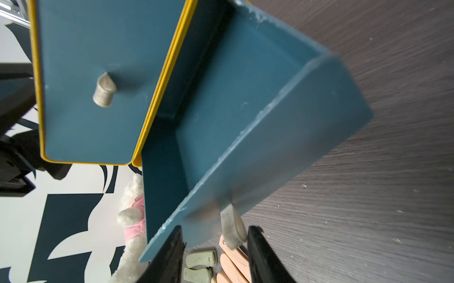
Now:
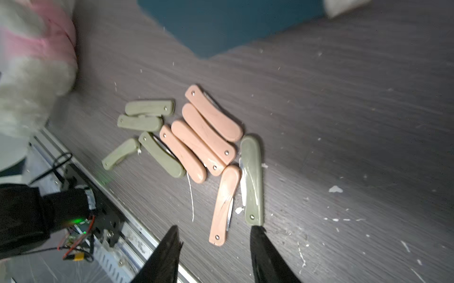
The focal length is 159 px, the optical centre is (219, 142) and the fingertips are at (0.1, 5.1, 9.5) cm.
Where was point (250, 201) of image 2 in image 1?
out of view
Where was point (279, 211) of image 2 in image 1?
out of view
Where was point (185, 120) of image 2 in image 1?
[224, 270]
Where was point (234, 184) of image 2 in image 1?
out of view
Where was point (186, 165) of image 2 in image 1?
out of view
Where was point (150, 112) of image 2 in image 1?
[200, 264]
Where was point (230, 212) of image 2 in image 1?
out of view
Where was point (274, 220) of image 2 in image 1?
out of view
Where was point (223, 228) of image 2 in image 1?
out of view
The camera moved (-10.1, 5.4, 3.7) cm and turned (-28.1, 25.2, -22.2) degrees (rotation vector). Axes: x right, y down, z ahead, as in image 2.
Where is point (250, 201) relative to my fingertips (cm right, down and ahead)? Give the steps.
Same point in image 1: out of view, so can't triangulate
Estimated depth ≈ 18.5 cm
Right of the camera ≈ 3.7 cm
Down from the camera ≈ 6.4 cm
Offset = (right, down, depth) − fingertips = (3.7, 6.4, 18.5) − (0.1, 5.1, 9.5) = (3.6, 1.3, 9.0) cm
If I closed now, would that point be between the fingertips? no
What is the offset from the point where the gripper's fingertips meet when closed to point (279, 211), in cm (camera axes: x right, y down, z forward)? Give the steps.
Same point in image 1: out of view, so can't triangulate
Estimated depth ≈ 18.0 cm
Right of the camera ≈ 6.8 cm
Down from the camera ≈ 7.3 cm
Offset = (right, down, depth) − fingertips = (6.8, 7.3, 18.0) − (0.1, 5.1, 9.5) = (6.7, 2.2, 8.5) cm
If I closed now, would that point be between the fingertips? no
